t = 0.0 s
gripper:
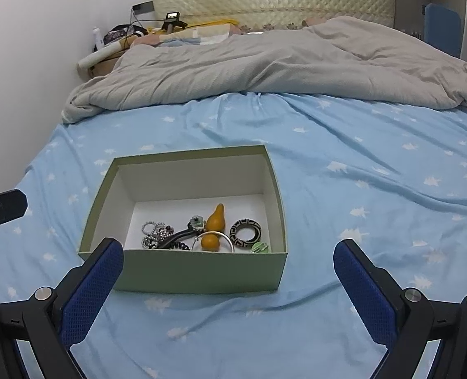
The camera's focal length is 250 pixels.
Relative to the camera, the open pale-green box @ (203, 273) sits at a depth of 10.8 inches.
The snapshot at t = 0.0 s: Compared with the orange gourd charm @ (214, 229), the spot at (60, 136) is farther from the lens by 11.1 inches.
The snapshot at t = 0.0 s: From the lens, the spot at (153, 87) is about 27.0 inches away.
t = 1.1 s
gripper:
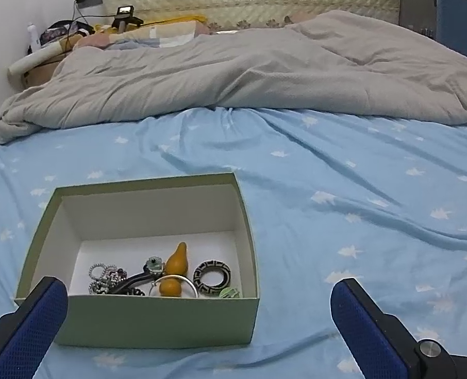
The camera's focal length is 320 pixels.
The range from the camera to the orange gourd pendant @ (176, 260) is 15.3 inches.
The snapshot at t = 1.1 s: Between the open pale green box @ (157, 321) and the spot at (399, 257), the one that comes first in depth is the open pale green box @ (157, 321).
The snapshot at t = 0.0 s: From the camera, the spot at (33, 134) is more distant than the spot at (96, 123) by 10.8 inches.
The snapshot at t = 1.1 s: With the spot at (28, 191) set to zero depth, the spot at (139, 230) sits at -4.2 inches.
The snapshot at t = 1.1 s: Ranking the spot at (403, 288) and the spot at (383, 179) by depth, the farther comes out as the spot at (383, 179).
